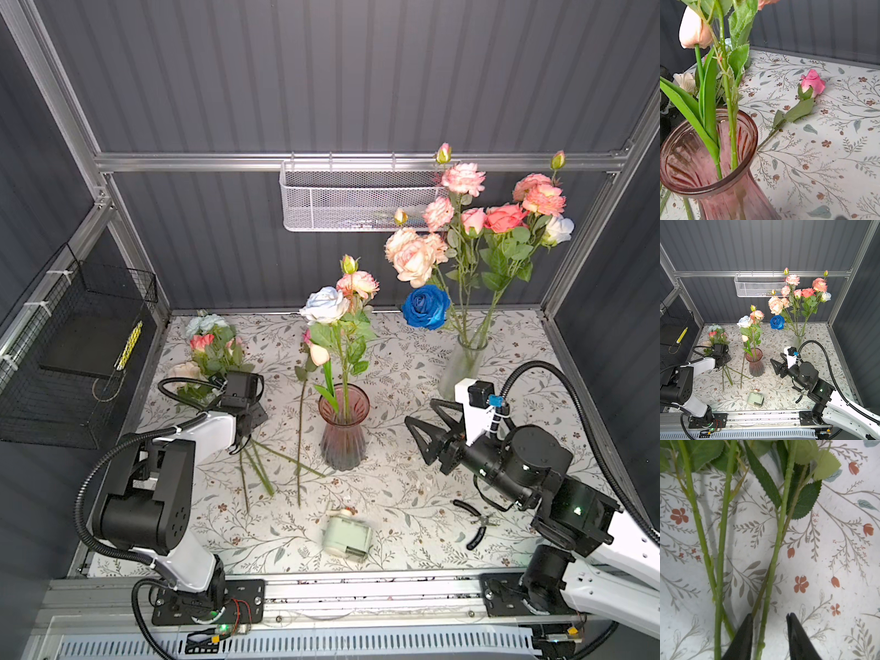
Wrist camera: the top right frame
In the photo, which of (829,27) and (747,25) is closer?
(747,25)

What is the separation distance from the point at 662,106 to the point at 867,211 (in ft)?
1.091

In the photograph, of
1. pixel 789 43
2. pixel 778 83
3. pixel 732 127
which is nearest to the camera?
pixel 732 127

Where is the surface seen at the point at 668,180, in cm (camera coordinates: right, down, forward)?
(-9.1, 5.7, 23.3)

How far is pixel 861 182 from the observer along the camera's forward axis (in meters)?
0.445

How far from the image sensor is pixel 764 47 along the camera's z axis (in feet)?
2.842

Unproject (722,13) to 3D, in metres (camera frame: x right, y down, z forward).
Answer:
(-0.043, -0.080, 0.225)

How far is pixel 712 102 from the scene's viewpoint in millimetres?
273

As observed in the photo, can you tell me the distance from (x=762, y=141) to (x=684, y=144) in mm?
277

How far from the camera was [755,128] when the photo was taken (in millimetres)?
253

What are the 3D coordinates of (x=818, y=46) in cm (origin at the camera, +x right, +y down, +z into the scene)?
(12.8, -16.9, 74.6)

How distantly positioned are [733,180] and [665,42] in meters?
0.692

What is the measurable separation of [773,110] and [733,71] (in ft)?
1.192

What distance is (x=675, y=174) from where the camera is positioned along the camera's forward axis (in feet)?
0.826

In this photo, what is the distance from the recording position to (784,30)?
2.551 ft

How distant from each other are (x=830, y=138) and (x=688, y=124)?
0.307 meters

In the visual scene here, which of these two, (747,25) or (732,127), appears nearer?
(747,25)

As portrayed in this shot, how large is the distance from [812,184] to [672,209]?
241 millimetres

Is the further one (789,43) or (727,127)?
(789,43)

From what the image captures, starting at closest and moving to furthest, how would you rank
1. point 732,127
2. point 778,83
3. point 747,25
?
1. point 747,25
2. point 732,127
3. point 778,83

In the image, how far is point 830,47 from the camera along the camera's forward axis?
72.6cm

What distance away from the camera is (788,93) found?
0.635m

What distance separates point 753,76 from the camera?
71.3cm
